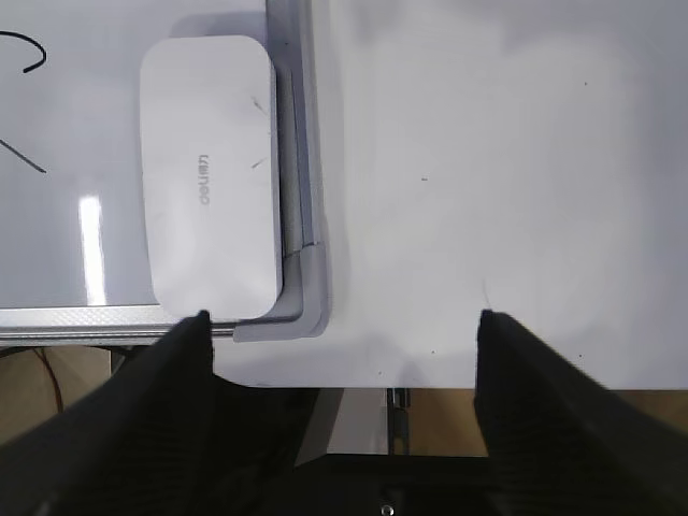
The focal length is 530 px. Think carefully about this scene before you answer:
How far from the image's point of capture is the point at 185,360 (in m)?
0.10

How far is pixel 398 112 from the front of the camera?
0.27 m

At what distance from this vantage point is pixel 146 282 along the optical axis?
0.942ft

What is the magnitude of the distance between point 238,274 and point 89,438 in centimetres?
17.8

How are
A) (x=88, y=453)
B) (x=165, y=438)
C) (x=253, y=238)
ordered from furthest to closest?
1. (x=253, y=238)
2. (x=165, y=438)
3. (x=88, y=453)

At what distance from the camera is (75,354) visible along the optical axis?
1127mm

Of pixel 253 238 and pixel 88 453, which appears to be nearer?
pixel 88 453

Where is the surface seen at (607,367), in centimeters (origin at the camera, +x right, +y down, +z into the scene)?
(13.6, 6.7, 27.6)

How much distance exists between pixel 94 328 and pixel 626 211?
0.29 metres

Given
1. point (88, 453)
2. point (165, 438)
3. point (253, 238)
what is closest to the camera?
point (88, 453)

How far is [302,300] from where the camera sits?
272mm

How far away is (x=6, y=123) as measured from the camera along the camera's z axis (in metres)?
0.29

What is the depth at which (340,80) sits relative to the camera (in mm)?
275

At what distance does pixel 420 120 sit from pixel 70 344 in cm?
22.8

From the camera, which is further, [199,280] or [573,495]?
[199,280]

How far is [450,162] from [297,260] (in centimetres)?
9.4

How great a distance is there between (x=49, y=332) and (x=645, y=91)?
335 millimetres

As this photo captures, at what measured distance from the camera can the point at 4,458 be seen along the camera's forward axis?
2.65 inches

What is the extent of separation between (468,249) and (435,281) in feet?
0.08

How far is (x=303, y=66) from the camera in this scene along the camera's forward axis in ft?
0.87

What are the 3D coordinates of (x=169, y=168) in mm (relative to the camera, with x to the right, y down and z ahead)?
(-82, -33, 246)

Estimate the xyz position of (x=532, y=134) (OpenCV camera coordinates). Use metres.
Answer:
(0.094, -0.052, 0.267)

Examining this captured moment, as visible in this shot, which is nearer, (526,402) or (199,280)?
(526,402)
